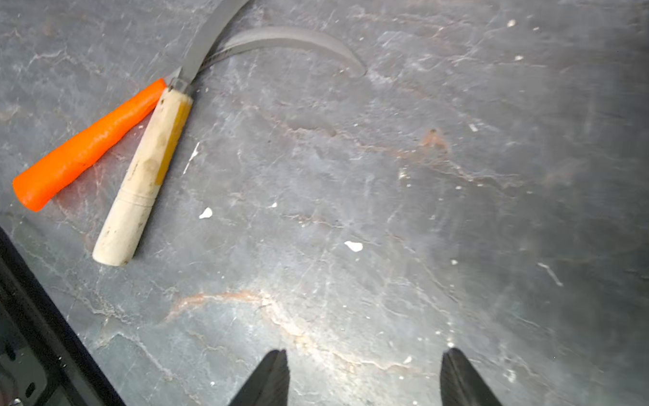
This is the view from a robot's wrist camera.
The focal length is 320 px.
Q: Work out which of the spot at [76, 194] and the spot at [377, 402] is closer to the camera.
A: The closer one is the spot at [377, 402].
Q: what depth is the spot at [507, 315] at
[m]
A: It's 0.177 meters away.
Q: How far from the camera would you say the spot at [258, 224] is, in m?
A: Looks like 0.240 meters.
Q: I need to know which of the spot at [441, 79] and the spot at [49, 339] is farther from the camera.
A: The spot at [49, 339] is the farther one.
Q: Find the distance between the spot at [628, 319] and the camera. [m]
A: Estimated at 0.156 meters.
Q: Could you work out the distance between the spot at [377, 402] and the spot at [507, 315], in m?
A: Roughly 0.091 meters in a straight line.
